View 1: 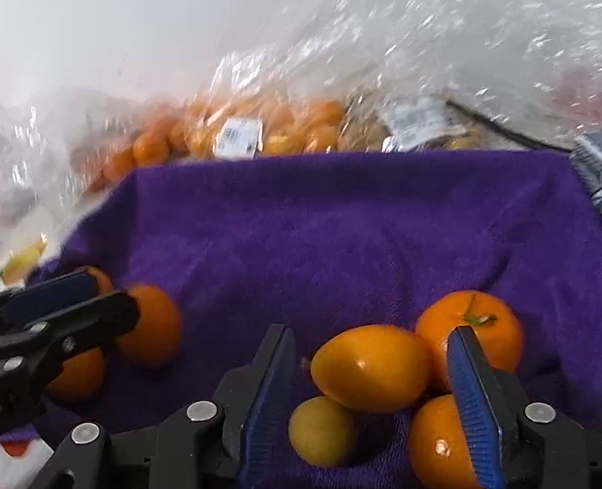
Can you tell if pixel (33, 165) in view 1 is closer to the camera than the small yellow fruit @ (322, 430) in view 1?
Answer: no
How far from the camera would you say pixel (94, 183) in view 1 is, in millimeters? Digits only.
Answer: 371
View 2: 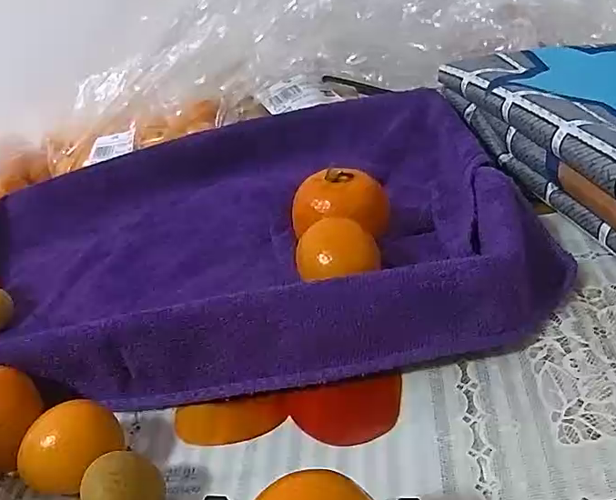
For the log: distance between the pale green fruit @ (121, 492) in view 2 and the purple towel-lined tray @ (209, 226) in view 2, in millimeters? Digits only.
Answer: 186
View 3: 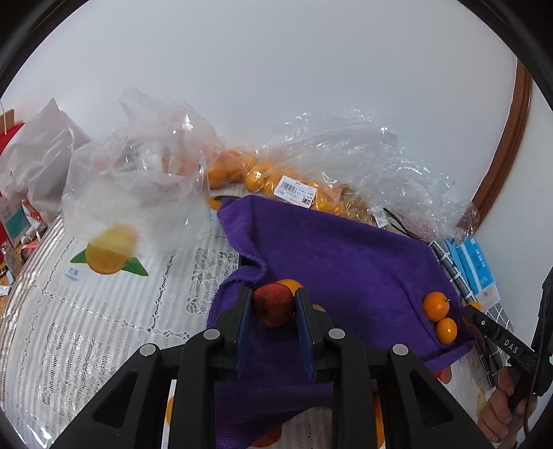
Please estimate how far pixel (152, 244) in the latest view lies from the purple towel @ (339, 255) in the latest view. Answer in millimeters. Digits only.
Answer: 223
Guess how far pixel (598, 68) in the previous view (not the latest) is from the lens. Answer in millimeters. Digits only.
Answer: 308
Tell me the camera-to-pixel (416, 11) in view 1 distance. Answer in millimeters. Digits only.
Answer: 294
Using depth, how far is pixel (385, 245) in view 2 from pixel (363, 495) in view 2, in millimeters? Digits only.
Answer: 149
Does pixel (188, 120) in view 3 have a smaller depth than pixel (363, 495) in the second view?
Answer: no
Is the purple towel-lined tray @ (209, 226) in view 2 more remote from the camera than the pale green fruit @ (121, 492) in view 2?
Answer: yes
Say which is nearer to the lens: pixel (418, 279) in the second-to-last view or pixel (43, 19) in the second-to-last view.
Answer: pixel (418, 279) in the second-to-last view
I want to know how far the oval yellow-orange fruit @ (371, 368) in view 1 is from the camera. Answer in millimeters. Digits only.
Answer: 126
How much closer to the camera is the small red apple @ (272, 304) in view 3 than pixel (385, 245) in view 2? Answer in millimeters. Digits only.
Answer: 131
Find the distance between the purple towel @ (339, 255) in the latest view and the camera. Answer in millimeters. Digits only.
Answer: 267
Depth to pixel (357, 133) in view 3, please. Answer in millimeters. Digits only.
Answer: 343
